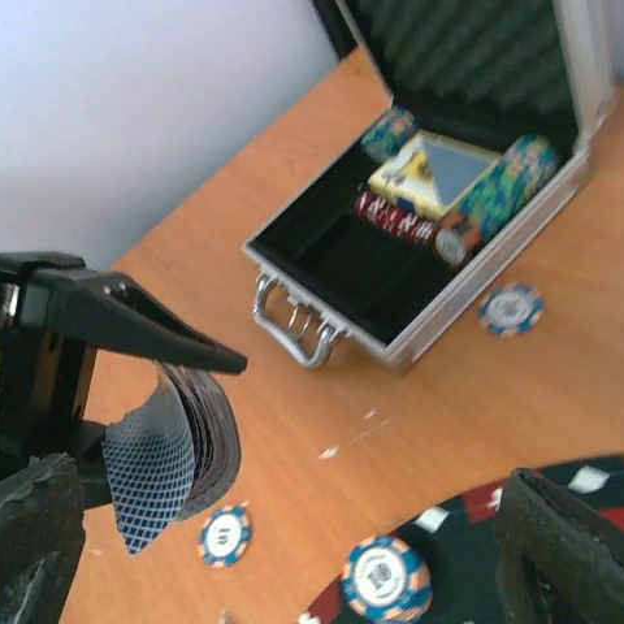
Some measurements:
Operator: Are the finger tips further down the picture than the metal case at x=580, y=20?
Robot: Yes
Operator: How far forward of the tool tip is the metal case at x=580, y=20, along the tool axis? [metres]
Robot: About 0.268 m
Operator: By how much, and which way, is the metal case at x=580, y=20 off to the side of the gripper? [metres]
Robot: 0.165 m right
